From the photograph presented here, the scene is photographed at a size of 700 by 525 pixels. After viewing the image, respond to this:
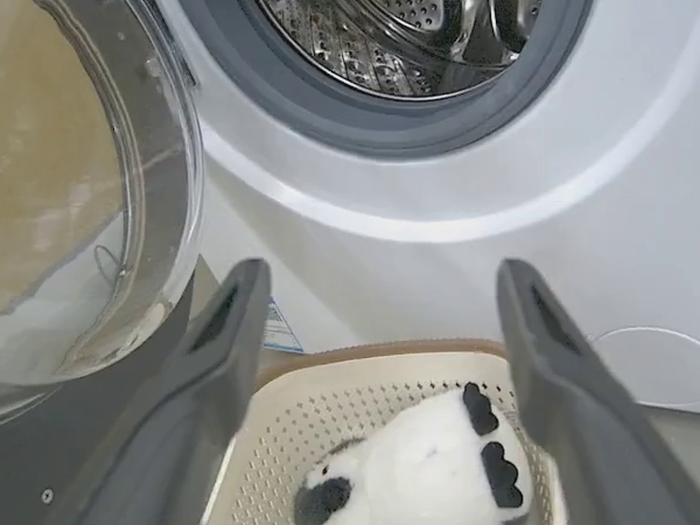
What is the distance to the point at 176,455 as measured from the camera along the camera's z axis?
75 millimetres

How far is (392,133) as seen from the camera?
0.491 metres

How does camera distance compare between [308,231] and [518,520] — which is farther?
[308,231]

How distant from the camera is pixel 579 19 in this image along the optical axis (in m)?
0.362

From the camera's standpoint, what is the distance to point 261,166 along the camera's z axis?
1.913ft

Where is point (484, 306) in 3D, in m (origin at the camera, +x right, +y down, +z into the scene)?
(0.131, 0.042, 0.554)

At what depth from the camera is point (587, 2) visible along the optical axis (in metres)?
0.354

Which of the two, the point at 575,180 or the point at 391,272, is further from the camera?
the point at 391,272

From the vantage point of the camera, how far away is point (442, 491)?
18.45 inches

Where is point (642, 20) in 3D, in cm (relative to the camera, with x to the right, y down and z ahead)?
(18.3, -15.2, 34.6)

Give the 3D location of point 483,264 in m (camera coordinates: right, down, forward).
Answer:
(0.121, 0.001, 0.518)

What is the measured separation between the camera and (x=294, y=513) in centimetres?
54.4

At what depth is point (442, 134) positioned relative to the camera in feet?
1.527

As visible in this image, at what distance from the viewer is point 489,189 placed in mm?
480

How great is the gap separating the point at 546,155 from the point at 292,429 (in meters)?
0.375

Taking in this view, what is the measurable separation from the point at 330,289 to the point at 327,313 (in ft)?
0.154

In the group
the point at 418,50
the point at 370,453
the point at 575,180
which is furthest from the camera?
the point at 418,50

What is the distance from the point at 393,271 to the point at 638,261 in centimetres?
22.8

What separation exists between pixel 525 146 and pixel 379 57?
38.1cm

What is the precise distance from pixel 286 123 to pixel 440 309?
241 millimetres

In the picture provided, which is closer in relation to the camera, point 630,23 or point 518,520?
point 630,23

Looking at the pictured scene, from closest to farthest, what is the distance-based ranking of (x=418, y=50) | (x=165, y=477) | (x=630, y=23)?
(x=165, y=477), (x=630, y=23), (x=418, y=50)

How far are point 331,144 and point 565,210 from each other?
21.5 centimetres
